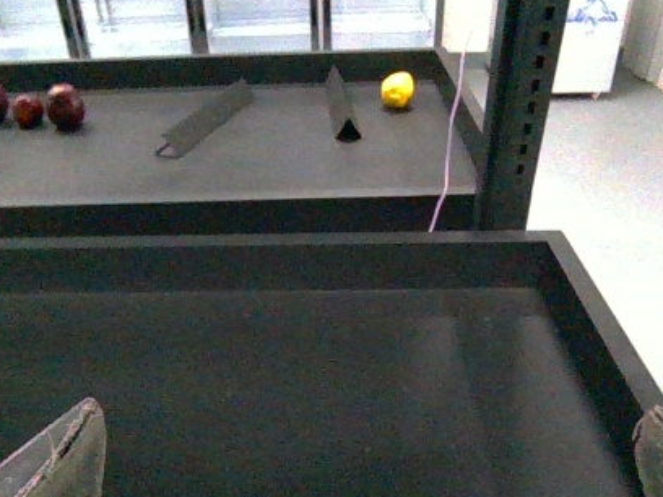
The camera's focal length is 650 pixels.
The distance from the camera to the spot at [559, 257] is 76 cm.
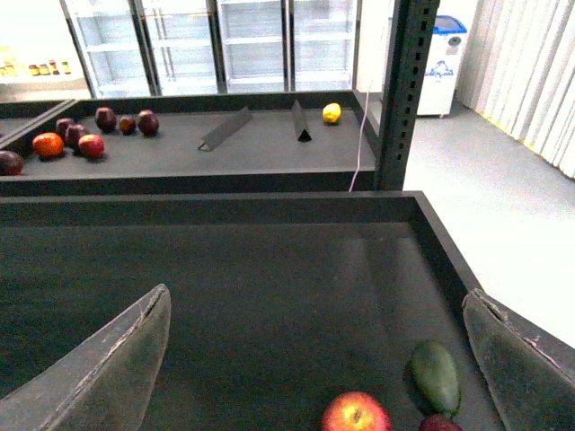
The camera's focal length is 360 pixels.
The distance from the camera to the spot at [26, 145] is 121 cm.
